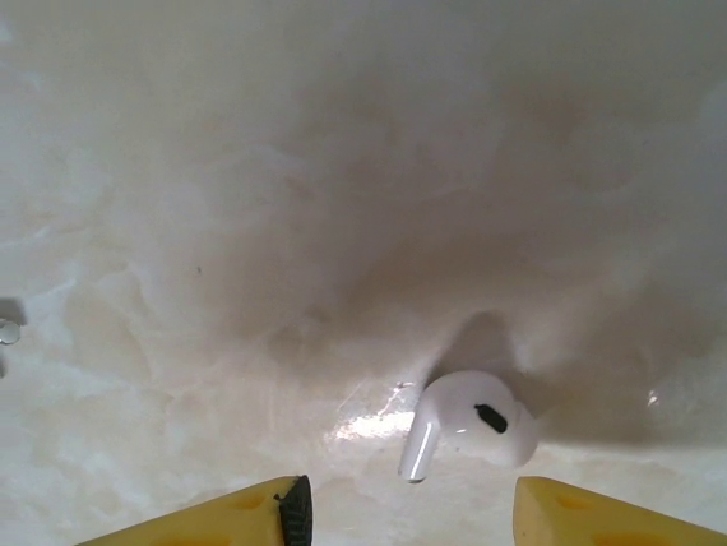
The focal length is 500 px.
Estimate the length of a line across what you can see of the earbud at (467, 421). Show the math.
Real size ≈ 2.5 cm
Opposite edges: (409, 431), (528, 412)
Size in the image = sqrt((528 - 409)^2 + (431 - 412)^2) = 121 px
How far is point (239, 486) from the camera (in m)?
0.131
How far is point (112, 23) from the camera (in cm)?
8.9
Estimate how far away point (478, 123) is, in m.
0.081
